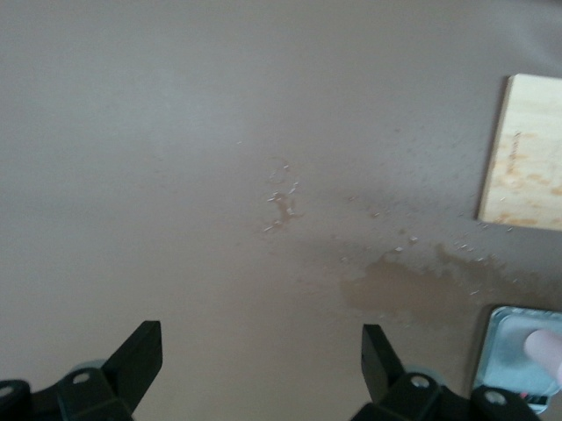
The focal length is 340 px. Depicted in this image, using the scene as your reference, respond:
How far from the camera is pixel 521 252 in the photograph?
0.597 m

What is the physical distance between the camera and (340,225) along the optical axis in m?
0.582

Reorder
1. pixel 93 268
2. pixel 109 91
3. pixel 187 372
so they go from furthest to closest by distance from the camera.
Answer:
pixel 187 372 > pixel 93 268 > pixel 109 91

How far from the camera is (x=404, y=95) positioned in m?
0.546

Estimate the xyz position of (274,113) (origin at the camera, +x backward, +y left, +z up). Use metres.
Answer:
(-0.547, 0.015, 0.162)

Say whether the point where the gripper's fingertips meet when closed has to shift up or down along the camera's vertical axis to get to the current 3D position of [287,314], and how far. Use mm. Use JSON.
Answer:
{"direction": "down", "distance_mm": 117}

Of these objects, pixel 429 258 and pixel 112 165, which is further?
pixel 429 258

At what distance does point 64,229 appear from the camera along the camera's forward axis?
1.879 feet

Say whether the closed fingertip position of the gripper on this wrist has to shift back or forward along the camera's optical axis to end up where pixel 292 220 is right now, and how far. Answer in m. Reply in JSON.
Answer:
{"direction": "forward", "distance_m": 0.415}

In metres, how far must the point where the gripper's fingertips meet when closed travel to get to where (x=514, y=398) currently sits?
0.103

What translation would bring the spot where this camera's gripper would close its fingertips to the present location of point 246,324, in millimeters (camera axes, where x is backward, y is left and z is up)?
(-446, 57, -137)

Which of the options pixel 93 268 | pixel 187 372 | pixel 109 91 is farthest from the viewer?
pixel 187 372

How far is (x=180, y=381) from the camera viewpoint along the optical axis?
0.628 meters

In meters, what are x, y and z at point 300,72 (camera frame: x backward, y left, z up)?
(-0.537, -0.027, 0.225)

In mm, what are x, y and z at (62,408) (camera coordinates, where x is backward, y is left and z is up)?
(-94, 61, -54)

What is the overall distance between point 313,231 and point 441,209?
22.3cm

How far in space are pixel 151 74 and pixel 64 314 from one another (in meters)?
0.444

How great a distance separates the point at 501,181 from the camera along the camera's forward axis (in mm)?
561

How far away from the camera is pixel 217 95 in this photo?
21.25 inches

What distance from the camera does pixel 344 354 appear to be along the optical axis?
62.5 cm

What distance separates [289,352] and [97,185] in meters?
0.442

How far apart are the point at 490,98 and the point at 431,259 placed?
0.282 metres

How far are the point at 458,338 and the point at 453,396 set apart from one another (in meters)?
0.608

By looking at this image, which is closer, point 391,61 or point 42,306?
point 391,61

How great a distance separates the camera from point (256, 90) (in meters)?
0.540

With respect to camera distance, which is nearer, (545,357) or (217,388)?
(545,357)

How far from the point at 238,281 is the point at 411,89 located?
43.1 cm
